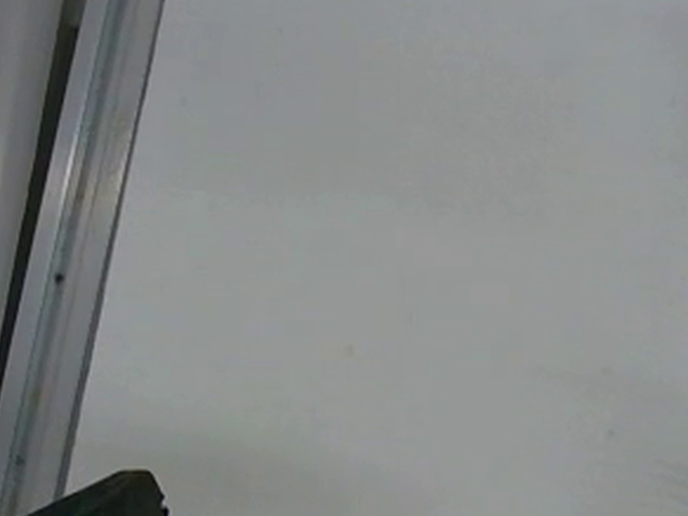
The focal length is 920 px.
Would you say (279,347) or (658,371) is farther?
(279,347)

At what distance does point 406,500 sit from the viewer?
344 mm

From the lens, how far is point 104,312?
380 mm

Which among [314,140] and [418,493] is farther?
[314,140]

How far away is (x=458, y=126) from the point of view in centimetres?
36.1

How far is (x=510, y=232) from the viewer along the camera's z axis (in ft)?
1.150

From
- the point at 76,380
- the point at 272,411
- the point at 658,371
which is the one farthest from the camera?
the point at 76,380

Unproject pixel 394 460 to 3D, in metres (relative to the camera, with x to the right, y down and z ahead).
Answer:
(0.019, 0.077, 0.347)

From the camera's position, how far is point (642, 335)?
0.334 m

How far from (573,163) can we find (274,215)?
11.7cm

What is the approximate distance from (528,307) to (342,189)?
0.085m

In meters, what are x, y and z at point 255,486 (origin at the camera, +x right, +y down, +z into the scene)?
(-0.034, 0.089, 0.358)

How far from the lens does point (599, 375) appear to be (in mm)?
336

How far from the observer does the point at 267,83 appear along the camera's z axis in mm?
379

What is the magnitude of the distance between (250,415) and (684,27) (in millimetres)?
222

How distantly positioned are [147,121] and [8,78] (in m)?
0.094

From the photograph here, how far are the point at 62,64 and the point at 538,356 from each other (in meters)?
0.254

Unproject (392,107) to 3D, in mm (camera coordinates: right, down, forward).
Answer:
(20, -57, 367)

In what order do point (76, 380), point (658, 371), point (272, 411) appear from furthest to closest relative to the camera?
point (76, 380) > point (272, 411) > point (658, 371)

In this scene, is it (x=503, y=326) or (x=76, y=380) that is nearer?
(x=503, y=326)

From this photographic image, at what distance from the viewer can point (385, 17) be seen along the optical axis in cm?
37.3

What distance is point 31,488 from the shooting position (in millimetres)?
408

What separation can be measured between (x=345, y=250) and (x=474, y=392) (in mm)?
74
